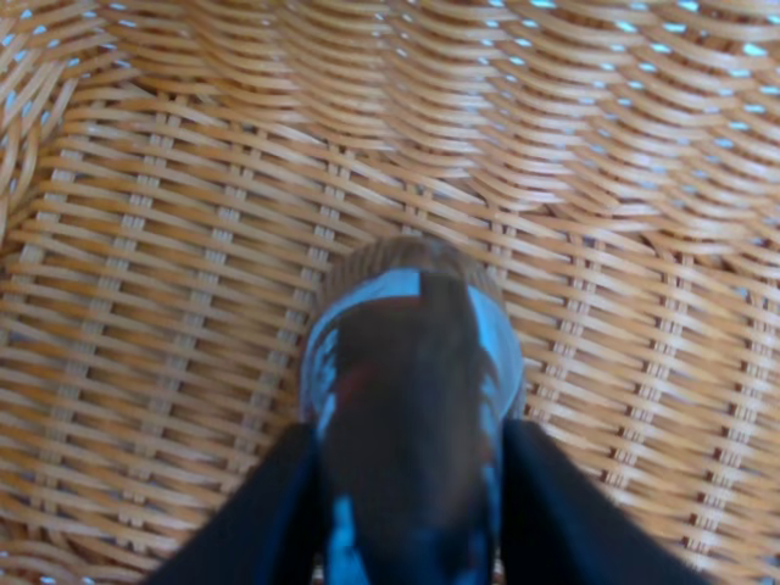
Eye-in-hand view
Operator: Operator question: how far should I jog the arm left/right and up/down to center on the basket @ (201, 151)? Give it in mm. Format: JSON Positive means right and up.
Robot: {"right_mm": -49, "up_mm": 33}
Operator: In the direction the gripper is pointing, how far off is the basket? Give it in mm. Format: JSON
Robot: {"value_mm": 93}
